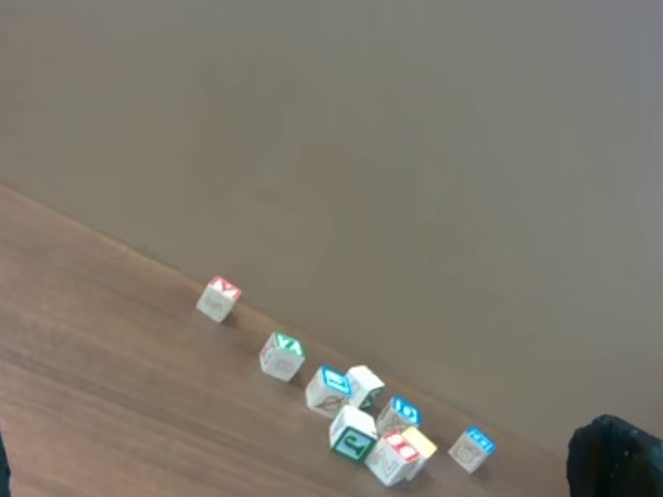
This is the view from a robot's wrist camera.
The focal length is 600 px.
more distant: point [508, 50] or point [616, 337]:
point [616, 337]
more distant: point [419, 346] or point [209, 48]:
point [419, 346]
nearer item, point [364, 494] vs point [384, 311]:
point [364, 494]
